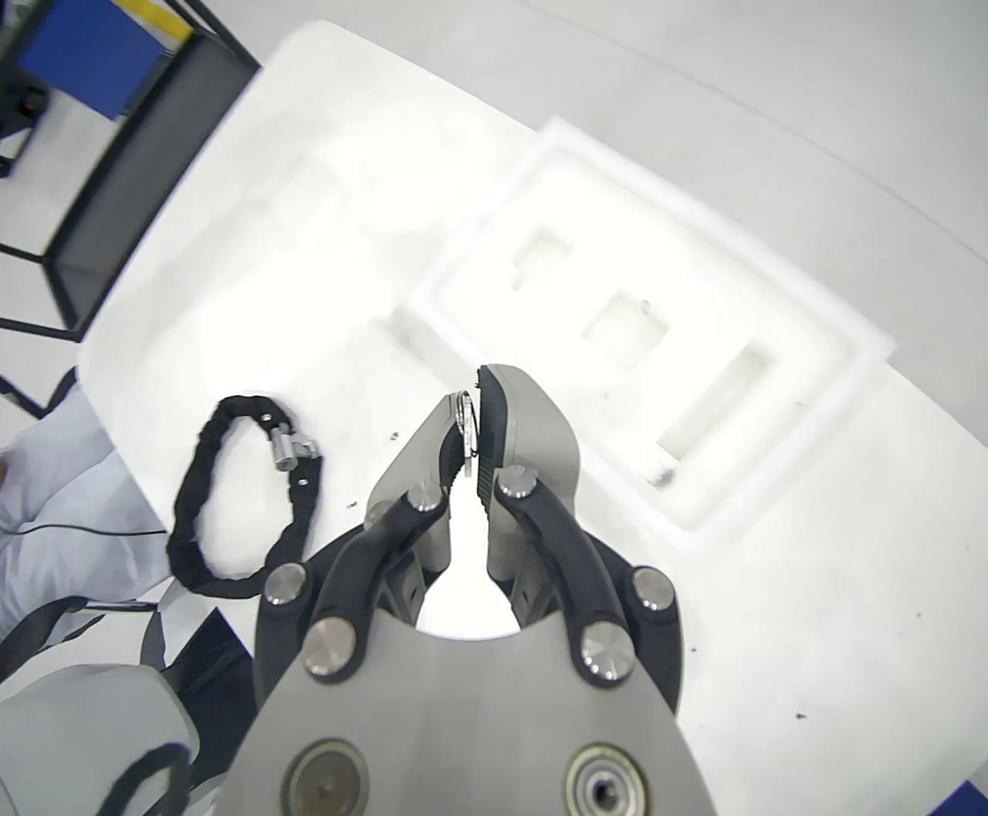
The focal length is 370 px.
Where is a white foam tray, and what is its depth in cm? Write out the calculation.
Location: (695, 361)
Edges: (475, 218), (803, 456)
Size in the image = √((803 - 475)² + (456 - 218)²) = 405 px
Actual size ≈ 30.7 cm
Depth = focal length · actual size / size in the image = 370 · 30.7 / 405 = 28.0 cm
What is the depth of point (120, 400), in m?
0.460
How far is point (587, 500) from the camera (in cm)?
30.6
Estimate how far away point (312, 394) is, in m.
0.388
